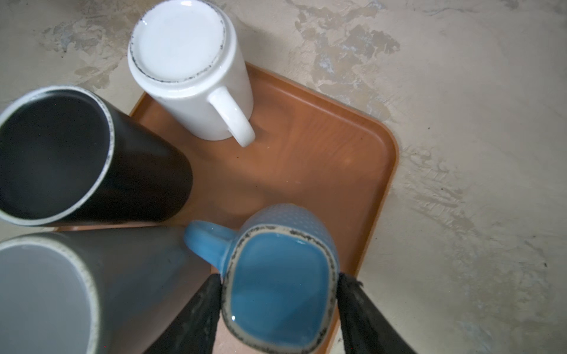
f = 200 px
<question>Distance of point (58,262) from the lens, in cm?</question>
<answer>Approximately 8.5cm.</answer>
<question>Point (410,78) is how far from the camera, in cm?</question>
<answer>Approximately 22.6cm.</answer>
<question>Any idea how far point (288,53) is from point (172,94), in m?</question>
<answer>Approximately 0.153m.</answer>
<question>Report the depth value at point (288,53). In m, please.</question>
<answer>Approximately 0.237m.</answer>
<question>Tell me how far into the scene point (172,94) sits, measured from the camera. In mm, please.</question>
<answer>Approximately 140mm.</answer>
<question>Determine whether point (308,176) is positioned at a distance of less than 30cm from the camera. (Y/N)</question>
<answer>Y.</answer>
